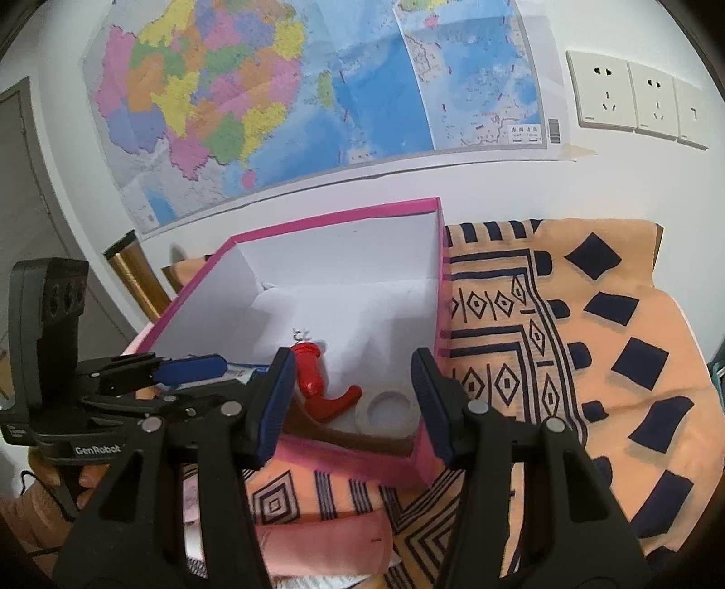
> Could you tell me how far apart the spot at pixel (524, 189) and the spot at pixel (229, 501) really are?
34.9 cm
> How far from the spot at pixel (515, 296) is the spot at pixel (391, 335)?
14.8 cm
> Out of the spot at pixel (229, 501) and the spot at pixel (182, 86), which is closer in?
the spot at pixel (229, 501)
